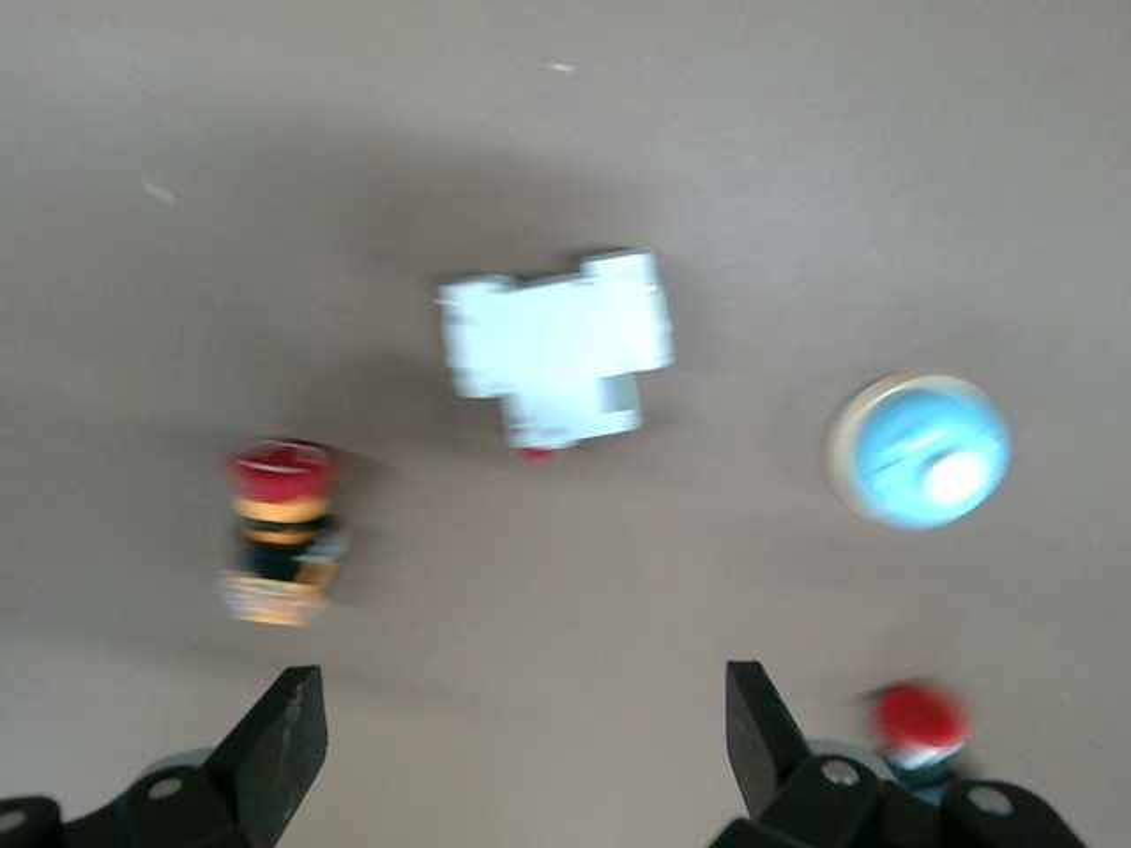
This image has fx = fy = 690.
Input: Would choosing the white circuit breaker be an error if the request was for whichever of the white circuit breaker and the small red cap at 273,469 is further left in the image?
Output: Yes.
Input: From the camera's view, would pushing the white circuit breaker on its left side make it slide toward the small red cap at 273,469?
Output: No.
